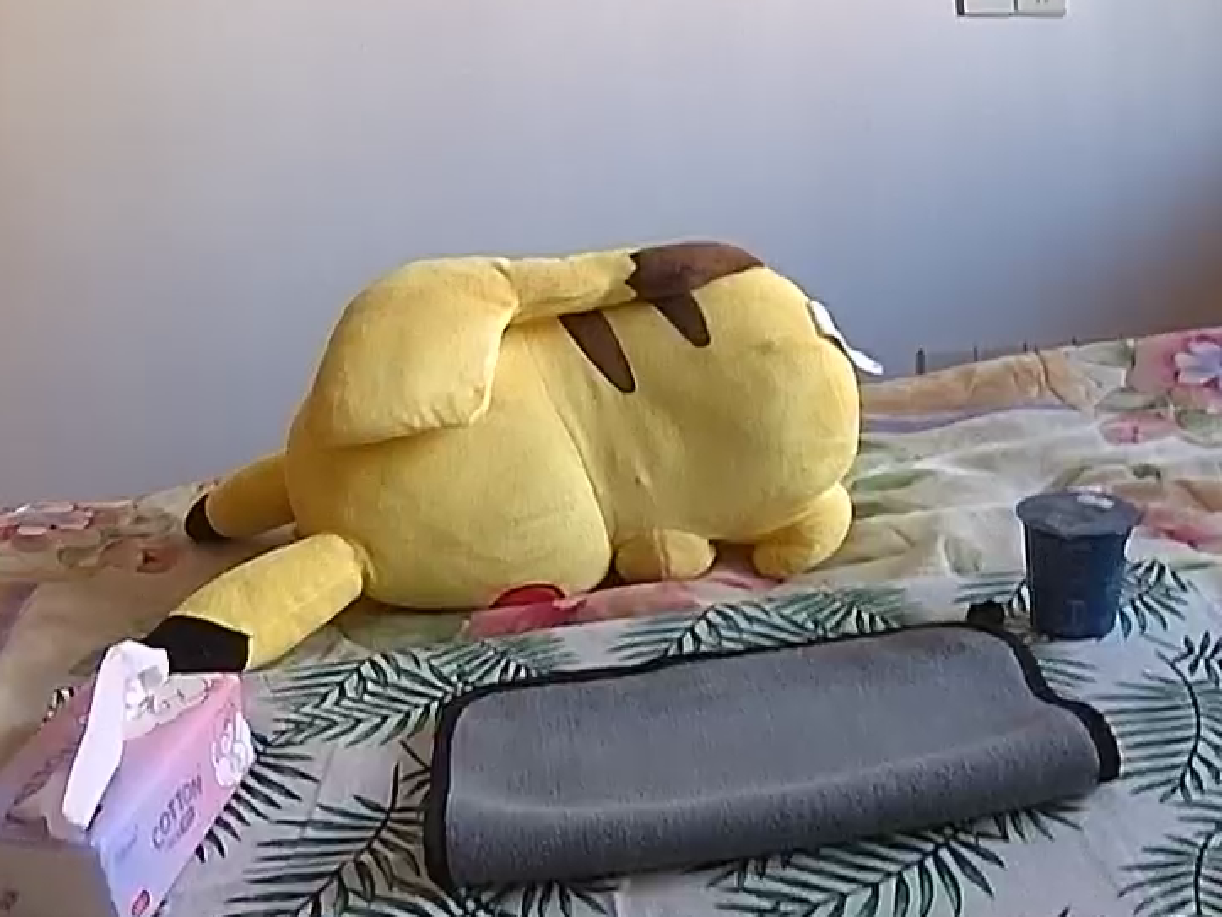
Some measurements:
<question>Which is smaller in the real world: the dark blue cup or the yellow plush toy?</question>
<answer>The dark blue cup.</answer>
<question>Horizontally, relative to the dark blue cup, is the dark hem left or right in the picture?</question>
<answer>Left.</answer>
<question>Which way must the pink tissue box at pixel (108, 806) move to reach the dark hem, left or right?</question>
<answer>Right.</answer>
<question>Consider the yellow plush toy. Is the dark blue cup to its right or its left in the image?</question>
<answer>Right.</answer>
